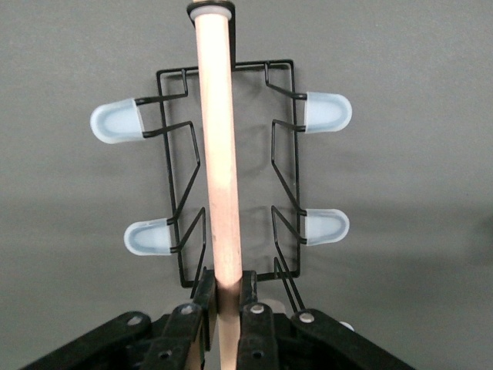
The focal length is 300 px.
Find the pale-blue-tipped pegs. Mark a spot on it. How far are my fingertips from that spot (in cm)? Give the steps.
Where the fingertips would meet: pixel (230, 301), depth ≈ 16.4 cm
Pale-blue-tipped pegs: pixel (117, 122), depth ≈ 15.0 cm
Forward = object depth - fingertip depth = 15.0 - 16.4 = -1.4 cm
Right of the fingertips ≈ -5.6 cm
Down from the fingertips ≈ -9.6 cm
Distance = sqrt(forward^2 + right^2 + down^2) = sqrt((-1.4)^2 + (-5.6)^2 + (-9.6)^2) = 11.2 cm
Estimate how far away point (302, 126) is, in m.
0.166
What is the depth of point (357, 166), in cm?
31.7
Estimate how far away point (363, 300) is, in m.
0.347
